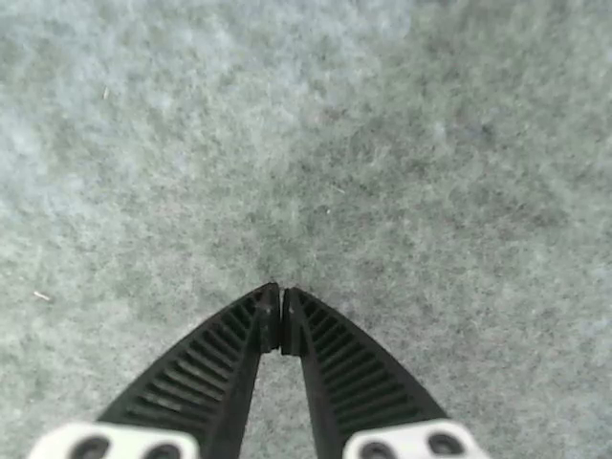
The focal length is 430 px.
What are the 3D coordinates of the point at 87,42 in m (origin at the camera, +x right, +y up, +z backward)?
(-0.057, 0.047, -0.108)

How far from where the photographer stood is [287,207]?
0.121 metres

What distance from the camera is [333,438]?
0.257 feet

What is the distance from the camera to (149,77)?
111mm

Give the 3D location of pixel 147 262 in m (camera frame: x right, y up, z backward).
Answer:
(-0.048, -0.009, -0.124)

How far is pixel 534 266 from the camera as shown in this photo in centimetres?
12.8

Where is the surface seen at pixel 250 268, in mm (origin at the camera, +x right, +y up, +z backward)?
(-19, -11, -126)

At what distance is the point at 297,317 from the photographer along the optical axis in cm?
11.0

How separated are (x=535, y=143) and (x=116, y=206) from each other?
0.382 feet

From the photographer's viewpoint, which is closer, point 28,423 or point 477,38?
point 477,38

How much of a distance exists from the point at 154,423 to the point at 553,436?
0.434 ft

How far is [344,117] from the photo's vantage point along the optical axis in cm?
11.5

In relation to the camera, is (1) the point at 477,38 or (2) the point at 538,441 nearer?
(1) the point at 477,38

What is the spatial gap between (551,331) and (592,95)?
70 mm

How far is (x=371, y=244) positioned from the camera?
124 millimetres

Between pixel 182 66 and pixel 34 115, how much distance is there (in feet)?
0.134

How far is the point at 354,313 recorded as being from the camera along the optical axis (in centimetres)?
13.0

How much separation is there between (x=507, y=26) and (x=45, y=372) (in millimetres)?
164

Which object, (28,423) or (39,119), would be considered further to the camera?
(28,423)

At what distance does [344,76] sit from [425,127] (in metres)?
0.026

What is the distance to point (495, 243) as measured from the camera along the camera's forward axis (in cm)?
12.6
